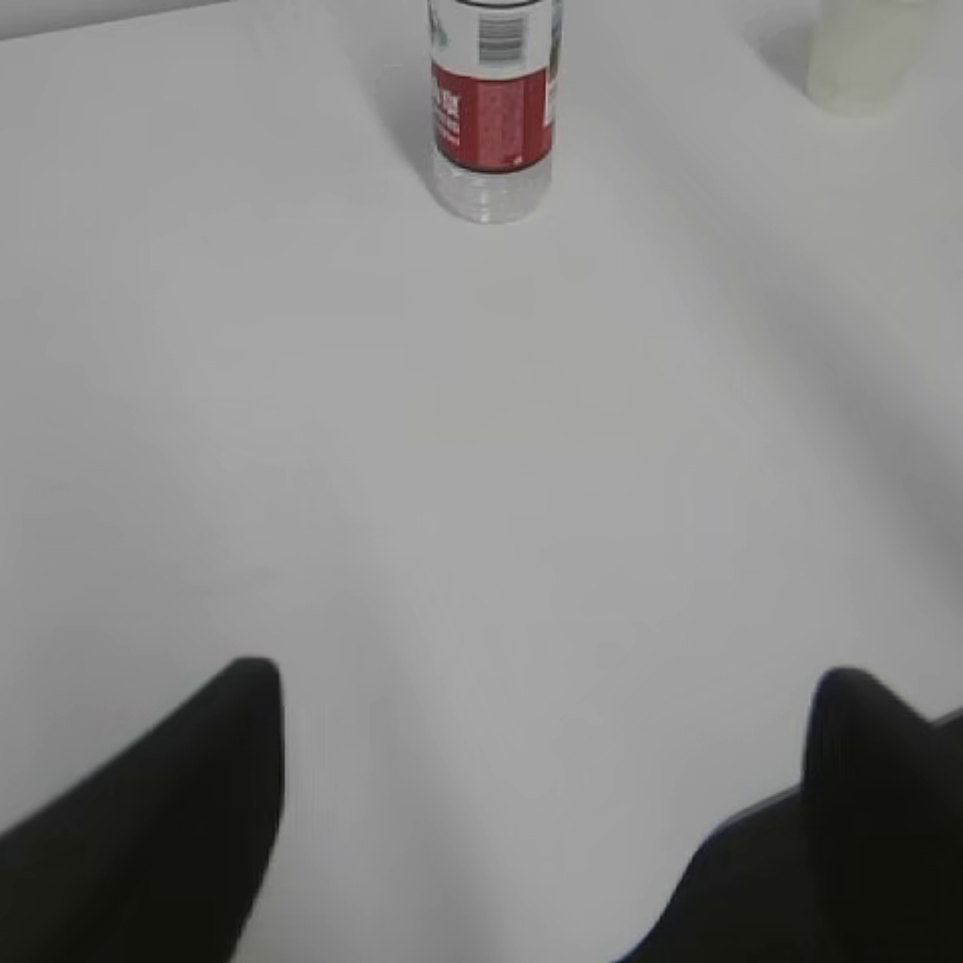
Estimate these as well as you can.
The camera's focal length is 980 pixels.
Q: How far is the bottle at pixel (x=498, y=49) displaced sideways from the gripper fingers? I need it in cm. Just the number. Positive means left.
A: 2.1
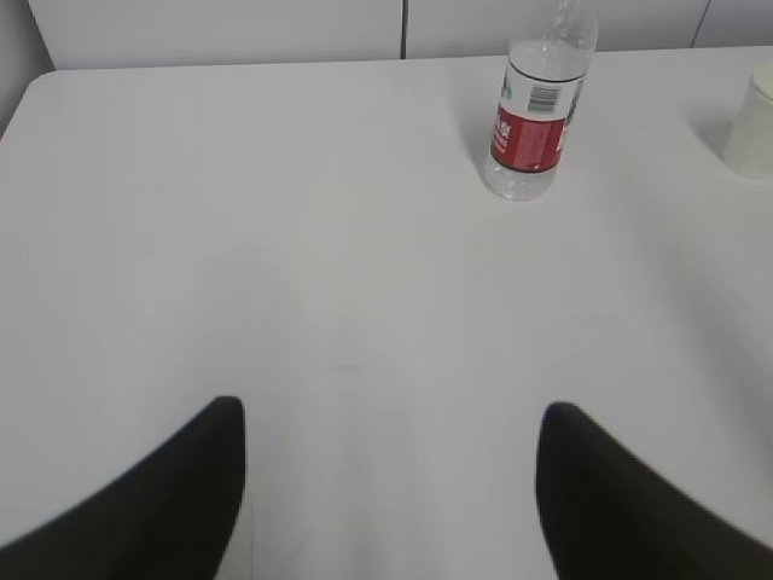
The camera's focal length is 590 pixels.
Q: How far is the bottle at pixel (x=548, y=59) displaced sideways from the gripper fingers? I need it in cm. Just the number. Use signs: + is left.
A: -11.5
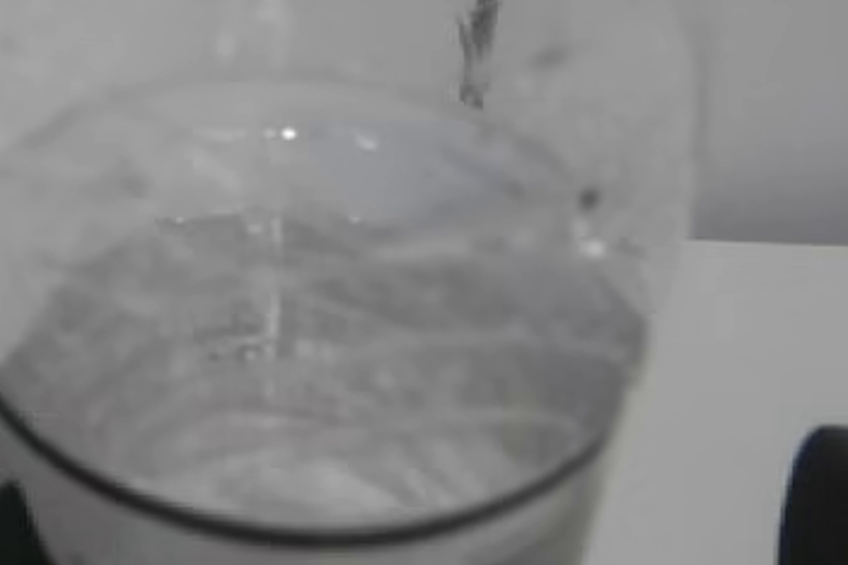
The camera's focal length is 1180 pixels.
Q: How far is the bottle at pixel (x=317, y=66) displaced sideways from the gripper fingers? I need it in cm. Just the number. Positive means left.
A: 1.3
